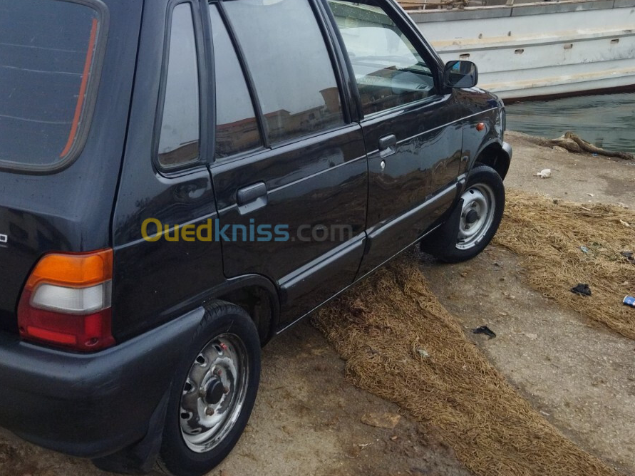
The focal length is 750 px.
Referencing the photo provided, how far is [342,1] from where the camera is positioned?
136 inches

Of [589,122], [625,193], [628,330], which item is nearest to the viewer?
[628,330]

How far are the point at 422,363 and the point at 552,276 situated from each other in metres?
1.60

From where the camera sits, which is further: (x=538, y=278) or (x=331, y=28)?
(x=538, y=278)

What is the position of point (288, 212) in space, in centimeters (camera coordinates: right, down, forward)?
(-12, -10, 293)

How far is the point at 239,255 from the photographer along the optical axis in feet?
8.91

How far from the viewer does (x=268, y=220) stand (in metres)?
2.83

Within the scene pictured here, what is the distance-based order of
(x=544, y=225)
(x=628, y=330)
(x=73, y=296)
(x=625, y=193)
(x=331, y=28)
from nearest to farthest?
1. (x=73, y=296)
2. (x=331, y=28)
3. (x=628, y=330)
4. (x=544, y=225)
5. (x=625, y=193)

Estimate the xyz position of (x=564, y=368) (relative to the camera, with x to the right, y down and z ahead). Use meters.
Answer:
(1.24, 0.66, 3.96)

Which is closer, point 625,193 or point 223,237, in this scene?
point 223,237

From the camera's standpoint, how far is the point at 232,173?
261 cm

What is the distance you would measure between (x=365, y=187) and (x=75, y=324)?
5.40ft

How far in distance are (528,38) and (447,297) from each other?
9586 millimetres

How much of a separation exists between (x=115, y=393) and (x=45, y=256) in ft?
1.49

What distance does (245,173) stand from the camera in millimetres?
2673

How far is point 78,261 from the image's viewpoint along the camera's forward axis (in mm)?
2089

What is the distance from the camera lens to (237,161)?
2648mm

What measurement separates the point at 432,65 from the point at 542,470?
6.93 ft

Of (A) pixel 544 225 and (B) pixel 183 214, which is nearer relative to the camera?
(B) pixel 183 214

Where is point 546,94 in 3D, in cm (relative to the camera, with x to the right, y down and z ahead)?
(412, -261, 1412)

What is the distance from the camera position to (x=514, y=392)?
143 inches

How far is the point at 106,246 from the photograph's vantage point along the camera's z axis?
2123mm

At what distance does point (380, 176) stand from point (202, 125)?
124 centimetres
